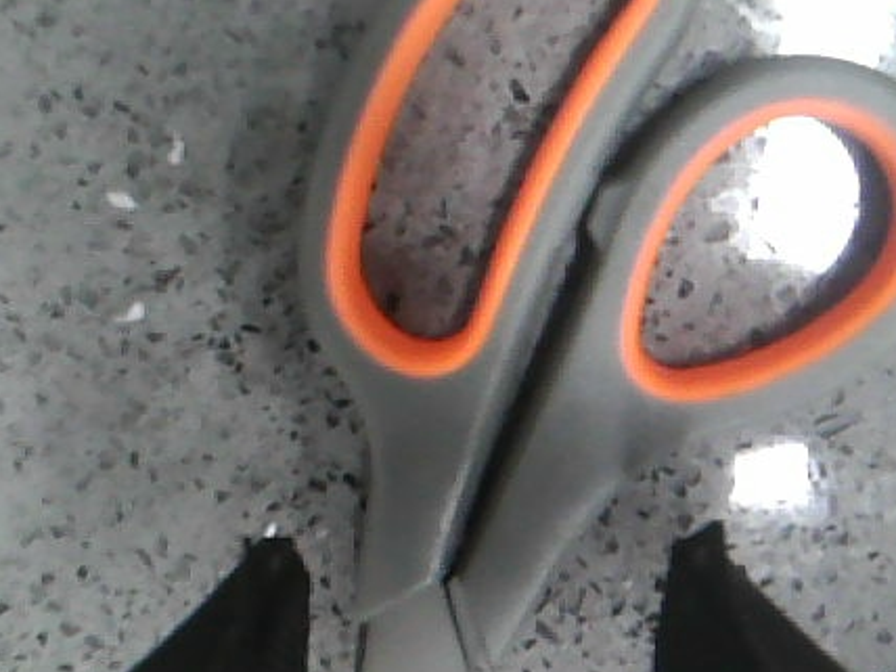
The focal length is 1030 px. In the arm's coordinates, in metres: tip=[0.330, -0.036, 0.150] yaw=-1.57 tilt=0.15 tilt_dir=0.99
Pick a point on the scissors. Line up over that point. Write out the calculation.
Scissors: at (511, 421)
Going straight down, the gripper lands at: (503, 520)
Offset right in the image ~ 0.000 m
Offset up in the image ~ 0.014 m
Image right, in the arm's axes = (cos(yaw), sin(yaw)) = (cos(-1.57), sin(-1.57)) = (0.001, -1.000)
Image up, in the arm's axes = (-sin(yaw), cos(yaw)) = (1.000, 0.001)
Move = offset right * image right + offset up * image up = 0.000 * (0.001, -1.000) + 0.014 * (1.000, 0.001) = (0.014, 0.000) m
Target = tip + move = (0.330, -0.036) + (0.014, 0.000) = (0.344, -0.036) m
Length of the move = sqrt(0.014**2 + 0.000**2) = 0.014 m
Lined up before the move (within 0.02 m)? 0.014 < 0.02, so yes
